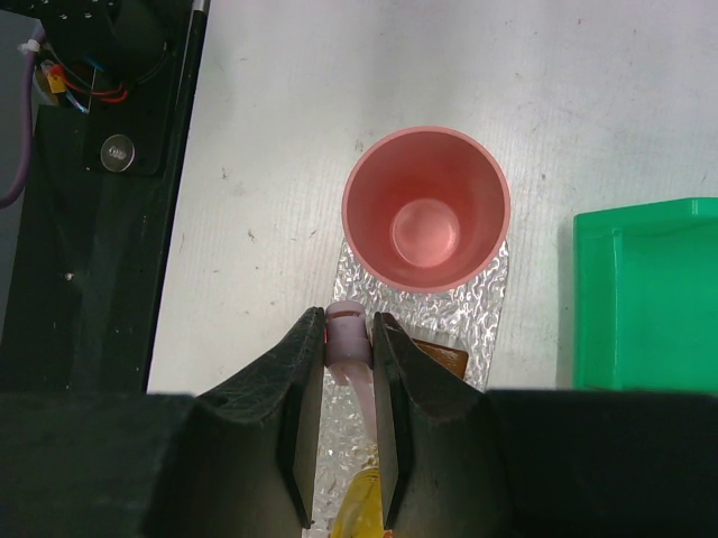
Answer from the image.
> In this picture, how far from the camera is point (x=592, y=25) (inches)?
11.9 inches
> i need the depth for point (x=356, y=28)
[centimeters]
33.0 centimeters
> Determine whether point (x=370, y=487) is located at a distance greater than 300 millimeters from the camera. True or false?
false
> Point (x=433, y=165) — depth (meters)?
0.248 meters
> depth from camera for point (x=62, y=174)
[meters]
0.364 meters
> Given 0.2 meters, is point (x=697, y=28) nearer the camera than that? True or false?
false
